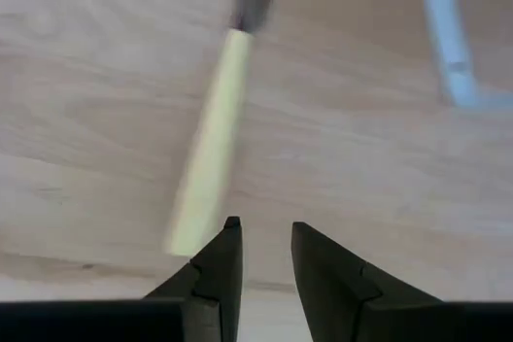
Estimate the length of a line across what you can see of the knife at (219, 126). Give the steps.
True size ≈ 1.9 cm
Endpoints: (200, 122), (236, 131)
Size in pixels = √((236 - 200)² + (131 - 122)²) = 37 px
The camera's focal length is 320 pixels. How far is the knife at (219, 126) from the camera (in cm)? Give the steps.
Depth = focal length · true size / size in pixels = 320 · 1.9 / 37 = 16.4 cm
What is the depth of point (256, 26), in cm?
14.9
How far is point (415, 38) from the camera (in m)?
0.167
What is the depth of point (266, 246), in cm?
17.4
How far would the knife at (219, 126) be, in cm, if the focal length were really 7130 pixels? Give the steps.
Depth = focal length · true size / size in pixels = 7130 · 1.9 / 37 = 366.1 cm
